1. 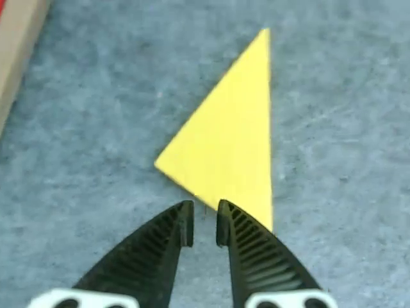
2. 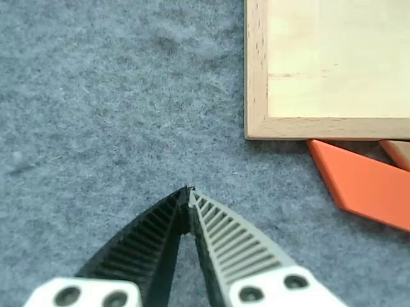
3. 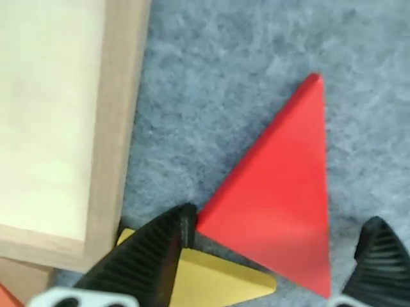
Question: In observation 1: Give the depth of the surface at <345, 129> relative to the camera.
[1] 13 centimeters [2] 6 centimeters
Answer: [1] 13 centimeters

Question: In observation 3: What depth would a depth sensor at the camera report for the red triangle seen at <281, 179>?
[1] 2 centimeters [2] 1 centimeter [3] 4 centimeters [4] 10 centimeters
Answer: [4] 10 centimeters

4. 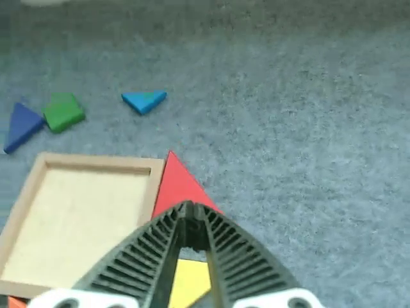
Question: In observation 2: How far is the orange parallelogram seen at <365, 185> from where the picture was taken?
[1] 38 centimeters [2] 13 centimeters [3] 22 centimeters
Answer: [2] 13 centimeters

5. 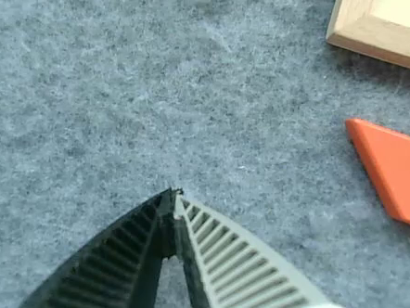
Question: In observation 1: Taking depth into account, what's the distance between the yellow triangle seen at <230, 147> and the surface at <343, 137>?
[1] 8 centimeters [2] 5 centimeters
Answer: [2] 5 centimeters

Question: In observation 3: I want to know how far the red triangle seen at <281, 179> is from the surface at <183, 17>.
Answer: 6 centimeters

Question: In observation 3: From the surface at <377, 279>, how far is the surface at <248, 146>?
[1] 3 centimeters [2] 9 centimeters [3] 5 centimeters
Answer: [3] 5 centimeters

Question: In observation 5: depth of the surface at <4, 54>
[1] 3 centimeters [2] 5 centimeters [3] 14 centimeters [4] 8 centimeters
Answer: [3] 14 centimeters

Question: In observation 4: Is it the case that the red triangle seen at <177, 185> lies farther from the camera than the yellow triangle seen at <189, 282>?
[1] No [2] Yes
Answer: [2] Yes

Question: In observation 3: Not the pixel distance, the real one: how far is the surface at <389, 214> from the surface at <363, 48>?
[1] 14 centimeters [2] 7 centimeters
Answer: [2] 7 centimeters

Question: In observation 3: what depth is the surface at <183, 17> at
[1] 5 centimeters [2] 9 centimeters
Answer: [2] 9 centimeters

